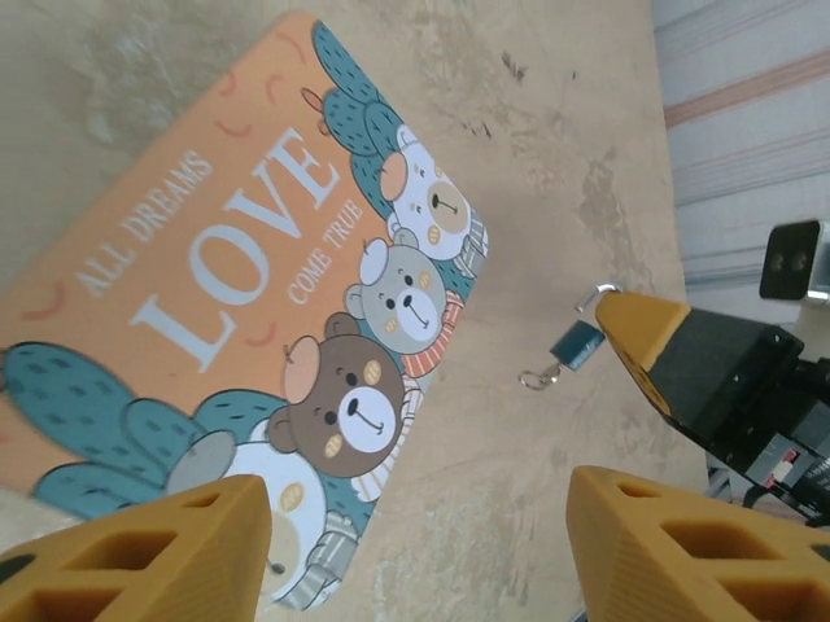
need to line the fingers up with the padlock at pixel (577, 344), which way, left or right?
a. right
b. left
a

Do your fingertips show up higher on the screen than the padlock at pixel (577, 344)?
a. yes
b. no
b

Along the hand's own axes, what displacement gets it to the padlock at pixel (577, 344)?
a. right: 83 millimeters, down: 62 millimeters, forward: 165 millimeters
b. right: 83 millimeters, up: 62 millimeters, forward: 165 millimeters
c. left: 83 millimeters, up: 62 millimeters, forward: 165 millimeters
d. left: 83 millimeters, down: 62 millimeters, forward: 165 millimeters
a

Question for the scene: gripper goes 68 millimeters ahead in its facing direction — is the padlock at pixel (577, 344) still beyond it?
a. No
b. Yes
b

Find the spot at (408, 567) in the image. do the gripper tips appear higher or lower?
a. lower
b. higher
b

